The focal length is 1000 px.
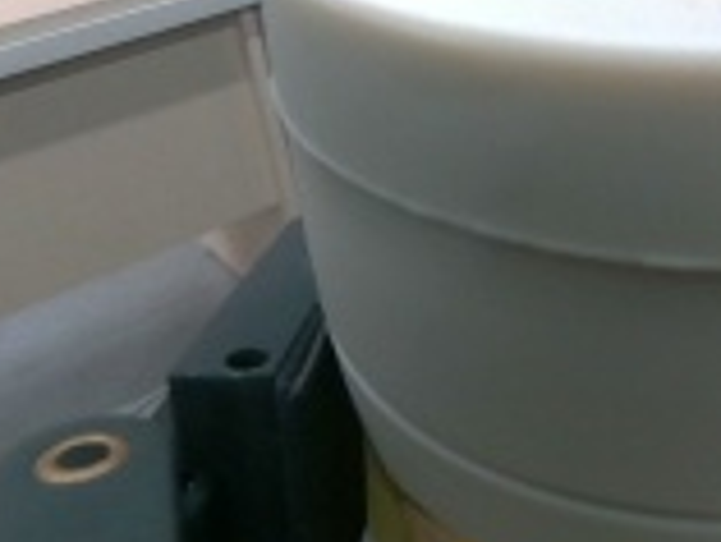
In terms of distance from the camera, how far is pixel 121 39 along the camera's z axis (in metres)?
1.509

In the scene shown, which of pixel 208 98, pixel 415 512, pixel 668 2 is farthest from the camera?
pixel 208 98

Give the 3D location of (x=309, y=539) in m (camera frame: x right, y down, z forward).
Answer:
(-0.003, 0.020, 0.080)

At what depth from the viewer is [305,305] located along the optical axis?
0.279 feet

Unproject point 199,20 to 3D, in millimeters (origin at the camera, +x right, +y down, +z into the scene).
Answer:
(-233, -375, 1544)

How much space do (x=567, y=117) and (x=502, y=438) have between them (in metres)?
0.023

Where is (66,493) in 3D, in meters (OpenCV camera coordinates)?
(-0.018, 0.014, 0.070)

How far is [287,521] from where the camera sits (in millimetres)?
79

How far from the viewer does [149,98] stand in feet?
5.146

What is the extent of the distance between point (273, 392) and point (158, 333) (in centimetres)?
219.7

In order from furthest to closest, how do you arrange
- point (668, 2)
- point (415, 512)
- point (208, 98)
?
point (208, 98) > point (415, 512) > point (668, 2)

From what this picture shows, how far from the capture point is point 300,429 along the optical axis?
7.7 cm

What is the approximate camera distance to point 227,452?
0.257 ft

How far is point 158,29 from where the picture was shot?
1.524 m

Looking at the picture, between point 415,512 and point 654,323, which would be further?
point 415,512

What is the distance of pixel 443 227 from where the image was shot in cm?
5.5

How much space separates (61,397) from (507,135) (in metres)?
2.150

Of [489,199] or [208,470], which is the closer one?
[489,199]

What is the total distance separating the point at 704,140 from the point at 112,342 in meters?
2.252

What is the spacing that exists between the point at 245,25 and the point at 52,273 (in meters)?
0.472

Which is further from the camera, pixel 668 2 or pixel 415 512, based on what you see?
pixel 415 512

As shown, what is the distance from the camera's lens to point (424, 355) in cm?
6.2
